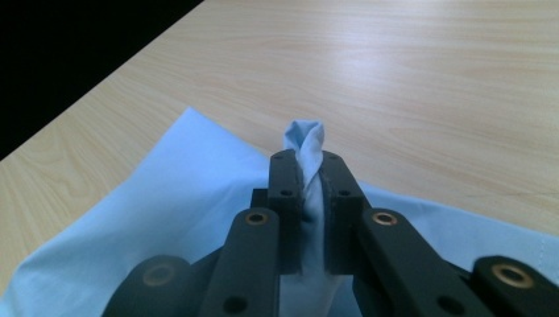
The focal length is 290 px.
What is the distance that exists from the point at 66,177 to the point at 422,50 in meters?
0.36

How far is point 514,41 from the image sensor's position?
0.669ft

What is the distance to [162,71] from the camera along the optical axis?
0.37m

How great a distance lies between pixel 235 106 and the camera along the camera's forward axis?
0.881ft

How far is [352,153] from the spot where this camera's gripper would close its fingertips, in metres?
0.09

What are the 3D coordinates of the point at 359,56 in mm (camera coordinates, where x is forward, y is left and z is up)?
(253, -71, 90)

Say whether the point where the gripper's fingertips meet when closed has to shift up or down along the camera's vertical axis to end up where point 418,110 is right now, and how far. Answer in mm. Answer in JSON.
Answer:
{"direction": "up", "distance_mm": 39}

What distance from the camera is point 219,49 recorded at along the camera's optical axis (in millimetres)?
354

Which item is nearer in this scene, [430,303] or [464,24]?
[430,303]

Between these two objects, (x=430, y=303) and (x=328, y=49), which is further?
(x=328, y=49)

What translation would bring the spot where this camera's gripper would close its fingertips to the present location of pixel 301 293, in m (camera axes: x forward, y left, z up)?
(-0.024, 0.002, -0.035)

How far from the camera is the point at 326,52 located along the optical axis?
27.3cm

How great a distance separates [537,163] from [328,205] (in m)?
0.14

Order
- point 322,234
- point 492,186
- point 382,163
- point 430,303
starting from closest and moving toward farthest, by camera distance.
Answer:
point 430,303
point 322,234
point 492,186
point 382,163

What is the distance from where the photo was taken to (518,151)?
0.15 metres

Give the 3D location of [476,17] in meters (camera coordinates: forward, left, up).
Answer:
(0.233, -0.162, 0.115)

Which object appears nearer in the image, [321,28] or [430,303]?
[430,303]

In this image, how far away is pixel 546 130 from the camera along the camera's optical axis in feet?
0.52

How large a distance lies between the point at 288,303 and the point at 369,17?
0.933 feet

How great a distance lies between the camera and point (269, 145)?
22.1cm

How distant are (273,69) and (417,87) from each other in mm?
137

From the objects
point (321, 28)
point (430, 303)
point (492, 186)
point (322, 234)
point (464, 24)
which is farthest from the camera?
point (321, 28)

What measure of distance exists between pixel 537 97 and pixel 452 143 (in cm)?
5.8

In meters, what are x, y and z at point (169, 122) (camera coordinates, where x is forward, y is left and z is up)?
(0.289, 0.111, 0.036)

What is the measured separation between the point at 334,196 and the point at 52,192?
0.32 m

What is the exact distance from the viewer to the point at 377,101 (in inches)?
8.37

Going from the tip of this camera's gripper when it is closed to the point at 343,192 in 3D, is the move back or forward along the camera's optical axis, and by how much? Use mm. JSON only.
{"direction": "back", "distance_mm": 31}
